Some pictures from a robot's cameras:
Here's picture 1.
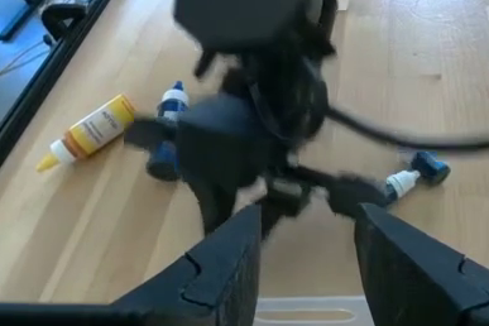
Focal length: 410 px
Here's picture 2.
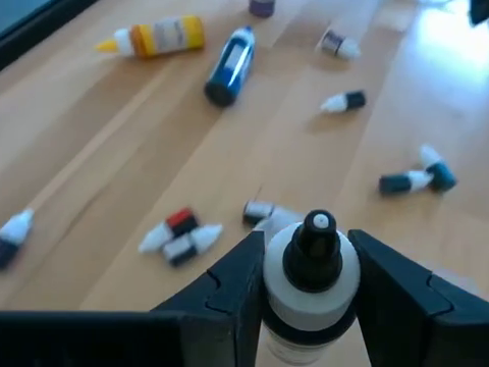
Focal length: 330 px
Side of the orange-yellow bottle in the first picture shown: left.
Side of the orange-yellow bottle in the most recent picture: left.
